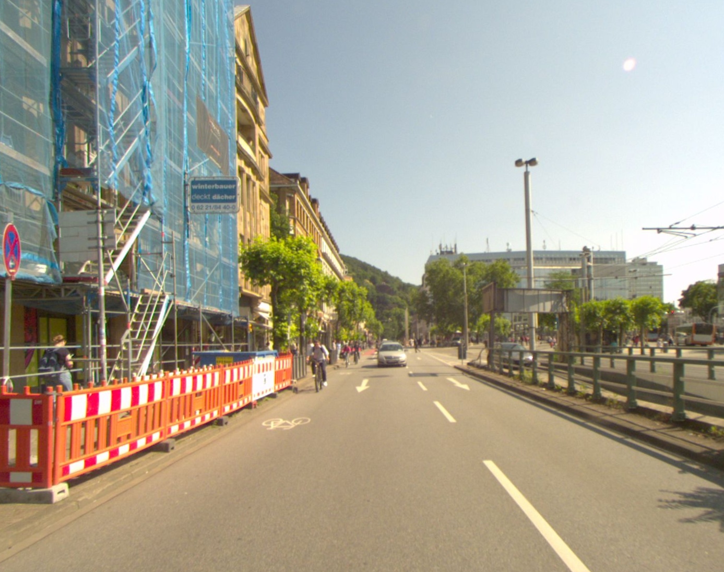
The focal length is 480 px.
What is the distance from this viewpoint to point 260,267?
68.8 ft

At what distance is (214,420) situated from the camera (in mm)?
8552

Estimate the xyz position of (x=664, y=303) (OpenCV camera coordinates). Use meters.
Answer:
(26.65, 1.61, 40.75)

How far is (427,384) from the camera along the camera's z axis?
16242mm

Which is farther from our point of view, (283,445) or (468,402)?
(468,402)

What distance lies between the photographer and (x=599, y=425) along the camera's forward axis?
8.25m

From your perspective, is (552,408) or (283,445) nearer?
(283,445)

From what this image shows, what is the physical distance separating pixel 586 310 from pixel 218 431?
39089mm

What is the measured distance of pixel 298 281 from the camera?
937 inches

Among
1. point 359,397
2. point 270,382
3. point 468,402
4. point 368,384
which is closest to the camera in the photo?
point 468,402

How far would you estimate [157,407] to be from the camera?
6493mm

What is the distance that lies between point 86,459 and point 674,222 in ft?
62.0

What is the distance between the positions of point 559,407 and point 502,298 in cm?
1300

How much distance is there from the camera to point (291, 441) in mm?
8028

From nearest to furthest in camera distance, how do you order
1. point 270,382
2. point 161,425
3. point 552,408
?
point 161,425
point 552,408
point 270,382

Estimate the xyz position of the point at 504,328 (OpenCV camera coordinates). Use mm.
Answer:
(22689, 6815, 74161)

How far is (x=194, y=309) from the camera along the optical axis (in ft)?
50.3

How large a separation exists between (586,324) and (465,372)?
2714 centimetres

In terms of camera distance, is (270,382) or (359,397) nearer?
(270,382)

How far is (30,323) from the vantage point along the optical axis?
37.2 feet

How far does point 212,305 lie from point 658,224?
16.3 meters

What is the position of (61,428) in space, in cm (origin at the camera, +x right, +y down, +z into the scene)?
(-310, 149, 492)

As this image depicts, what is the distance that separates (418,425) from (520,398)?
187 inches
